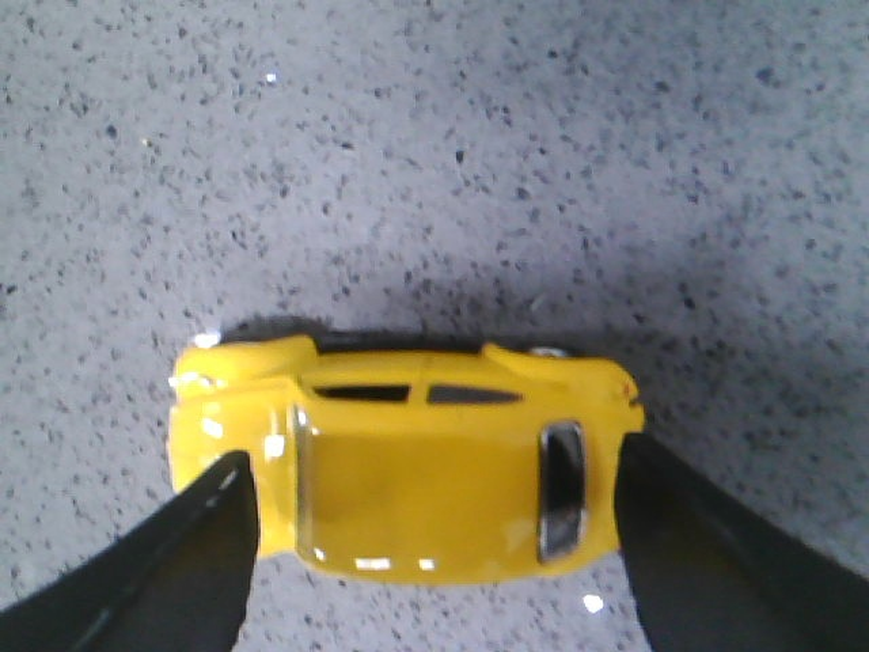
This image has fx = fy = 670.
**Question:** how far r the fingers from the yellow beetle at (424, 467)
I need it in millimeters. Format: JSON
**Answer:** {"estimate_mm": 8}

